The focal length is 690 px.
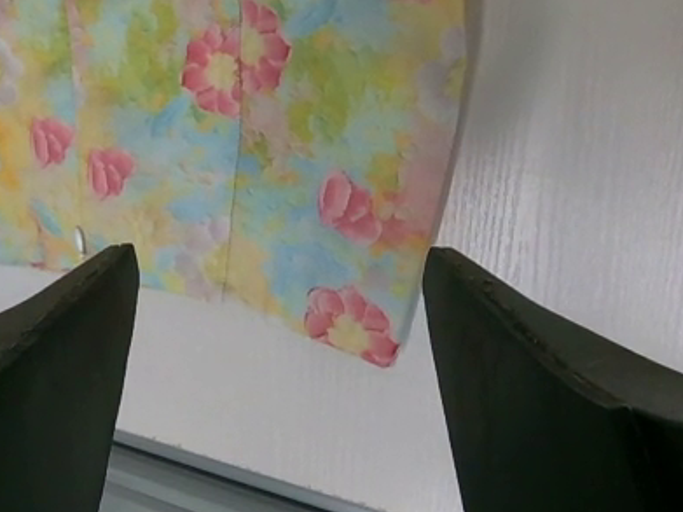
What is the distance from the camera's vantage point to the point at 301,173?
12.12 inches

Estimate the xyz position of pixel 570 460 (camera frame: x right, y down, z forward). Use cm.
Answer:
(2.6, 2.3, 8.4)

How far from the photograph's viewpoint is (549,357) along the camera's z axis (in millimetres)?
93

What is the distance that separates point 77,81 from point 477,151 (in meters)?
0.203

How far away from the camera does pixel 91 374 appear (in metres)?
0.117

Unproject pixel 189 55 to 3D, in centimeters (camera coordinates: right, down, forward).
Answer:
(-7.1, -9.4, 31.2)

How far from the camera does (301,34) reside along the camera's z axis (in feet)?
0.946

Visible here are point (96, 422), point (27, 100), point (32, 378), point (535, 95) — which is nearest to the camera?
point (32, 378)

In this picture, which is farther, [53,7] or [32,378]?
[53,7]

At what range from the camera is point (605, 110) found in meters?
0.262

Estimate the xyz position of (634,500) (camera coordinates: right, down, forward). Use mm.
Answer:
(28, 23, 70)

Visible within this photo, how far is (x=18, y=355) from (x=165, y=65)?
10.11 inches

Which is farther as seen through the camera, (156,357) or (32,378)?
(156,357)

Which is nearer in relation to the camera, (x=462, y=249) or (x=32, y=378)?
(x=32, y=378)

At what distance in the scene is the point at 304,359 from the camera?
34.5 cm

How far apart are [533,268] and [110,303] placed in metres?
0.199

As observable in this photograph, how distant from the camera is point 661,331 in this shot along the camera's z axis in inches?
10.97

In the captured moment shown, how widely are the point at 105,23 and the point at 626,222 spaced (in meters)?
0.250

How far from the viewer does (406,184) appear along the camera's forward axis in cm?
29.1

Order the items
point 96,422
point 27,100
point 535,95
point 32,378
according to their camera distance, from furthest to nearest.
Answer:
1. point 27,100
2. point 535,95
3. point 96,422
4. point 32,378

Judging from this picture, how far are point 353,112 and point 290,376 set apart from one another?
139 mm

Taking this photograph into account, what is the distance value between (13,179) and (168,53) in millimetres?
132

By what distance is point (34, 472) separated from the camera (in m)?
0.095
